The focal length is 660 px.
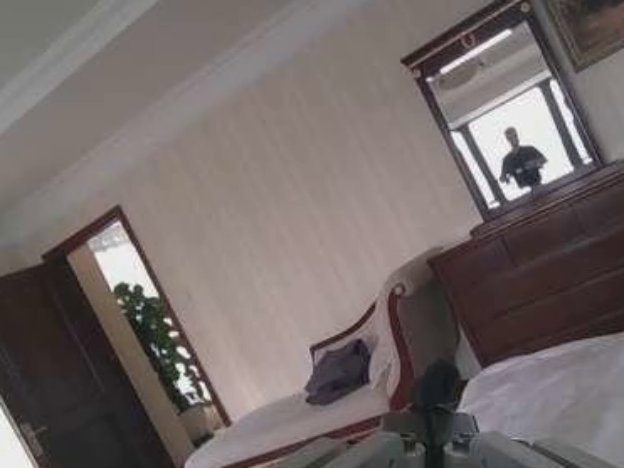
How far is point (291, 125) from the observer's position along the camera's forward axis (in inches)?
160.97

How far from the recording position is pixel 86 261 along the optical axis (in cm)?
538.7

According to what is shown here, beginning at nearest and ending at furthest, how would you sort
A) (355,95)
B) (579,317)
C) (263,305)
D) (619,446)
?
(619,446) < (579,317) < (355,95) < (263,305)

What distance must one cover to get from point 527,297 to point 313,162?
160.0 centimetres

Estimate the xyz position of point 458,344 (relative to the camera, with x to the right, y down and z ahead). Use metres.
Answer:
(0.846, 0.638, 3.708)

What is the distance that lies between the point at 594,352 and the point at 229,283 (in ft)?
10.985

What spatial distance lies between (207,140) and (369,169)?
3.741 ft

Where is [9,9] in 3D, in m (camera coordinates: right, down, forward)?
(-1.236, -0.922, 2.929)

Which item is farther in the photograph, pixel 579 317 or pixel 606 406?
pixel 579 317

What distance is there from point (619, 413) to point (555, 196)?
81.20 inches

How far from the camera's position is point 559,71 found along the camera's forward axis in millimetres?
3247

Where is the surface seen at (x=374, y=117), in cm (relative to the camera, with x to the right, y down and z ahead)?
(36.6, -67.0, 382.2)

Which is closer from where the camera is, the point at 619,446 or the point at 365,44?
the point at 619,446

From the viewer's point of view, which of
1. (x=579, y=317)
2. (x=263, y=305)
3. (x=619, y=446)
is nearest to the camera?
(x=619, y=446)

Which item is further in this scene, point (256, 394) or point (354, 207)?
point (256, 394)

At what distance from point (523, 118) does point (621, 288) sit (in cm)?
104.1

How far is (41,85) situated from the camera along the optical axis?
3527 millimetres

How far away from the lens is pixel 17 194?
4.950 meters

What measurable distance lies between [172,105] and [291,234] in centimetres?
115.5

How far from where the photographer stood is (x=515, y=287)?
310.3 cm

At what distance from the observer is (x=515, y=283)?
3099mm

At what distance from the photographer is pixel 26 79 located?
3.555m

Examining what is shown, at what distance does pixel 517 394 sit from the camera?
1427 millimetres
